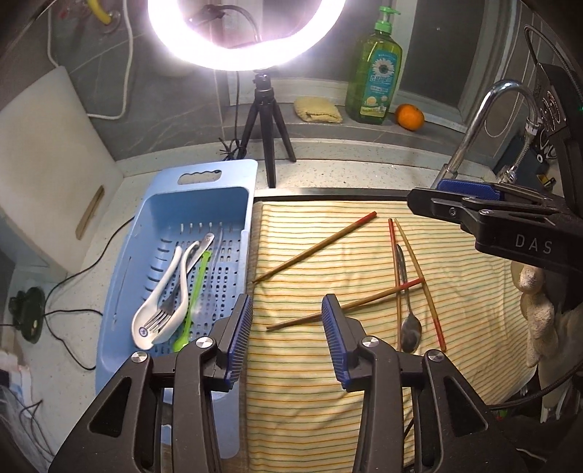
Input: the surface at [148, 136] vs the surface at [367, 286], which is further away
Output: The surface at [148, 136] is deeper.
Input: Between the surface at [315, 337] and the surface at [368, 80], which is at greater depth?
Output: The surface at [368, 80] is the farther one.
Input: Find the depth of the surface at [341, 243]. Give it in m.
Output: 0.314 m.
Input: What is the direct line distance between the surface at [367, 286] and the surface at [315, 337], in m?
Output: Around 0.096 m, point to point.
Input: Next, the distance between the surface at [368, 80] and the surface at [148, 136]. Give it in m.
Output: The distance is about 0.469 m.
Input: Determine whether the surface at [333, 154] is located at a distance greater than 0.83 m from the camera. True or false?
Output: false
